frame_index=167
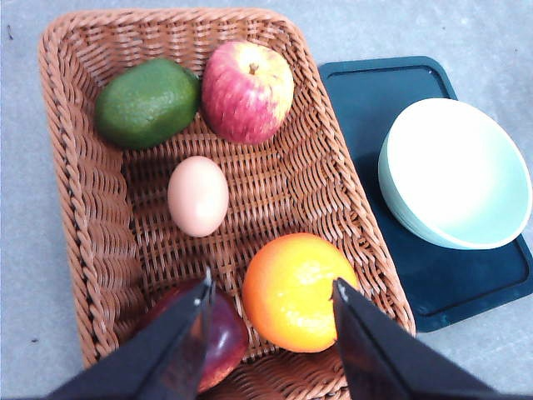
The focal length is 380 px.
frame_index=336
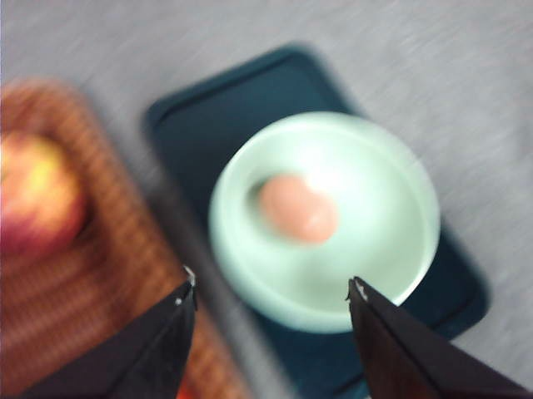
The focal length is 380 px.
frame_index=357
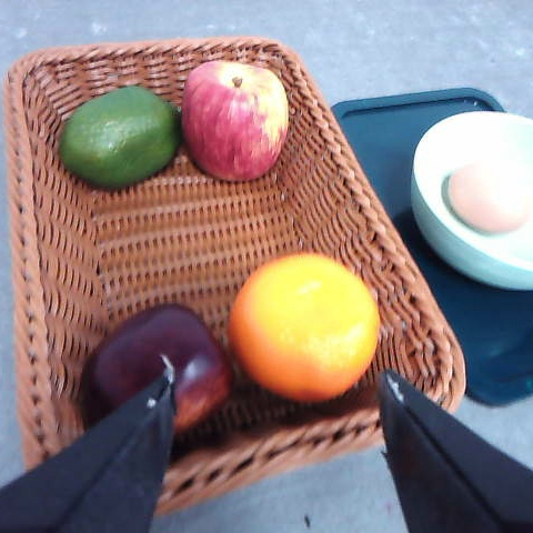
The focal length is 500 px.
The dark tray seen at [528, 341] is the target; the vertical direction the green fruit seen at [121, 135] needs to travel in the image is down.
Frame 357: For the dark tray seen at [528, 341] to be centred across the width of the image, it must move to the left.
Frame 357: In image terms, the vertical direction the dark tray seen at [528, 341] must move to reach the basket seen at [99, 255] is up.
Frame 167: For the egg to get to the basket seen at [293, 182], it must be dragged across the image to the right.
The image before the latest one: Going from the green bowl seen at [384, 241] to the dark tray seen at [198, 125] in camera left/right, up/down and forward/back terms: 14.1 cm left, 9.1 cm up and 4.3 cm forward.
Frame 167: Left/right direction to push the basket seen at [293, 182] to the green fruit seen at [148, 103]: left.
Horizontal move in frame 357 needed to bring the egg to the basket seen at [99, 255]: left.
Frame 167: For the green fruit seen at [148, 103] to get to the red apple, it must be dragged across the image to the right.
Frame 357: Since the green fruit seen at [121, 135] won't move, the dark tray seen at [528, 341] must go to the left in the image to meet it.
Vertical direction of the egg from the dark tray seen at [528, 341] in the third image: up
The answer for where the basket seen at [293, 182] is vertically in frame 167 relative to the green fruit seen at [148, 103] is down.
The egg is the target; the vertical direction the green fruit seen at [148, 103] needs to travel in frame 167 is down.
